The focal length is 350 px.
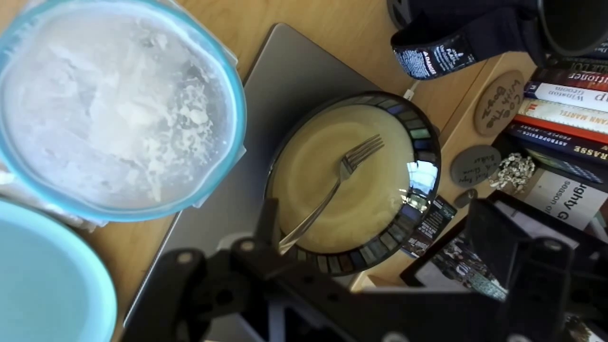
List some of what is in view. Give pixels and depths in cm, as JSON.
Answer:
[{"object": "fork", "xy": [346, 167], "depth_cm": 38.5}]

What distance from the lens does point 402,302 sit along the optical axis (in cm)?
9.1

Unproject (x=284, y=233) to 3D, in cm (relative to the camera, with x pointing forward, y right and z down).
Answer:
(37.8, -2.4, 6.7)

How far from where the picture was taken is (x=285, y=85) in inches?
13.61

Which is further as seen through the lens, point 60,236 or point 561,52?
point 60,236

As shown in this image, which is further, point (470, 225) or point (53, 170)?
point (53, 170)

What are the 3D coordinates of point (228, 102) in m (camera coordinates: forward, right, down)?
(0.266, -0.060, -0.053)

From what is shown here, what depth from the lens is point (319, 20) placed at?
343 millimetres

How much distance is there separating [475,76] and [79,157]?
0.44m

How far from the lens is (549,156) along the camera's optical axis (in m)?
0.46

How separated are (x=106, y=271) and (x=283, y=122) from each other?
229 millimetres

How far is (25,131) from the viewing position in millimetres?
223

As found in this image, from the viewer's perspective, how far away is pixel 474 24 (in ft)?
0.83

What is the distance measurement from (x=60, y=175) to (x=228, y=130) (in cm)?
11.9

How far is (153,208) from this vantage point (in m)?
0.27

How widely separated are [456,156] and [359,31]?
0.724 feet

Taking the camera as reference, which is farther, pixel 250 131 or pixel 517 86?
pixel 517 86

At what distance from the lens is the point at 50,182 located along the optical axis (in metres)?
0.24
